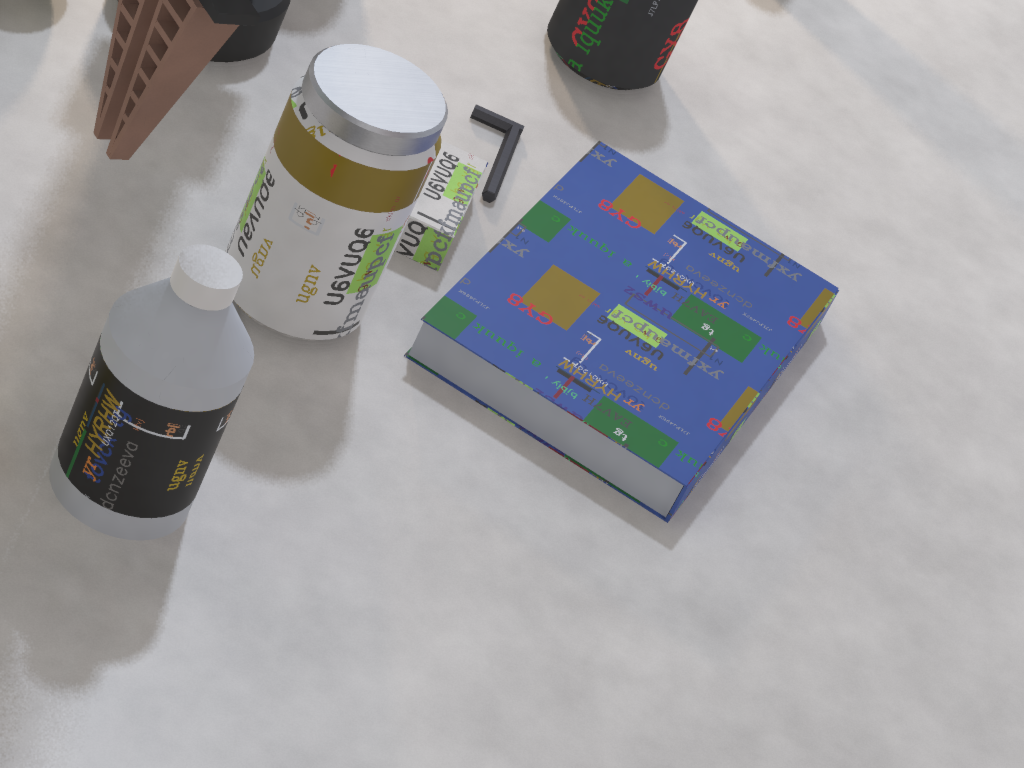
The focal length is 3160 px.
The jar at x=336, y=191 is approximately eight centimetres in width.
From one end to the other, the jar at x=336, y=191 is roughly fifteen centimetres.
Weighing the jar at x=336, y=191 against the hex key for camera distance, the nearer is the jar.
